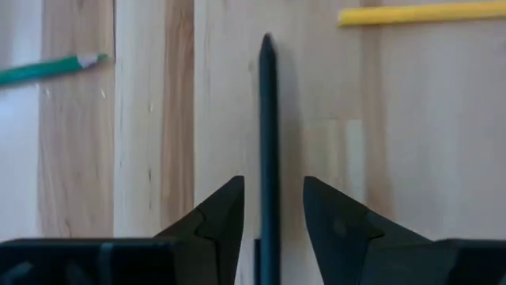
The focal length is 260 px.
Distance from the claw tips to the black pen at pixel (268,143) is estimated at 1.1 in.
